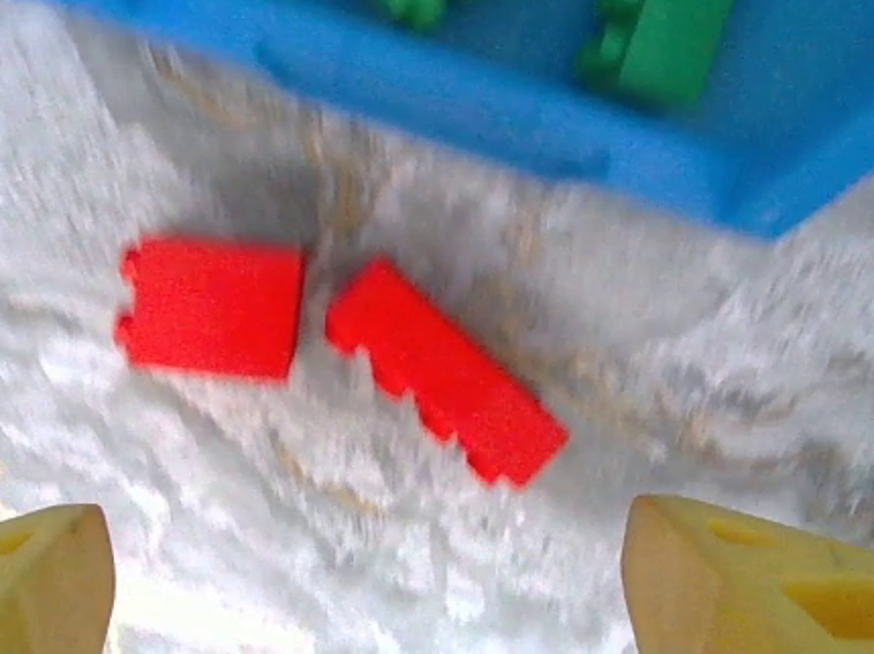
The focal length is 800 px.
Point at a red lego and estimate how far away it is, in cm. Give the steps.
Position in the image: (472, 401)
Endpoints: (347, 289), (539, 468)
Apparent size = sqrt((539 - 347)**2 + (468 - 289)**2) = 262 px
Real size ~ 6.3 cm
Distance from the camera = focal length * real size / apparent size = 800 * 6.3 / 262 = 19.2 cm
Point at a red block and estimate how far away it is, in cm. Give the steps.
Position in the image: (216, 309)
Endpoints: (137, 298), (296, 315)
Apparent size = sqrt((296 - 137)**2 + (315 - 298)**2) = 160 px
Real size ~ 3.7 cm
Distance from the camera = focal length * real size / apparent size = 800 * 3.7 / 160 = 18.5 cm
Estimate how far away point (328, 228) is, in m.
0.217
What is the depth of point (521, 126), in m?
0.165
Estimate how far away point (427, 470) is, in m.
0.221
